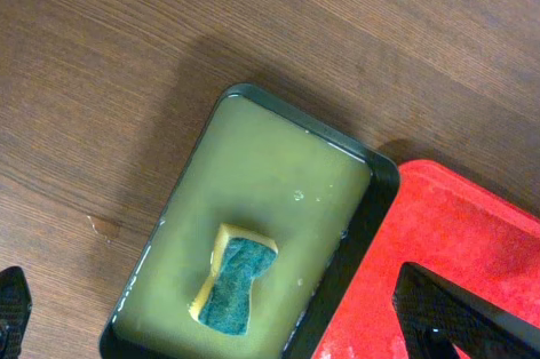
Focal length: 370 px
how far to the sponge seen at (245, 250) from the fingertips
About 24.7 cm.

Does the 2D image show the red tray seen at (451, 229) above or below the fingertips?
In the 2D image, the red tray seen at (451, 229) is above the fingertips.

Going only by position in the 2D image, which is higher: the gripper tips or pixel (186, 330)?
In the 2D image, the gripper tips appear higher than pixel (186, 330).

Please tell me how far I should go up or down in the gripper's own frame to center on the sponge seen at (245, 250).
The TCP, moving up or down in the gripper's frame to center on the sponge seen at (245, 250), needs to go 15.3 cm down.

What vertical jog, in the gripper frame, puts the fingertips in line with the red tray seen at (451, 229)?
In the gripper frame, the vertical correction needed to align with the red tray seen at (451, 229) is 17.4 cm down.

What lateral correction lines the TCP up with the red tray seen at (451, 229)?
About 25.3 cm to the right, I think.

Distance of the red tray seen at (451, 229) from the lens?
The camera is 39.6 cm from the red tray seen at (451, 229).

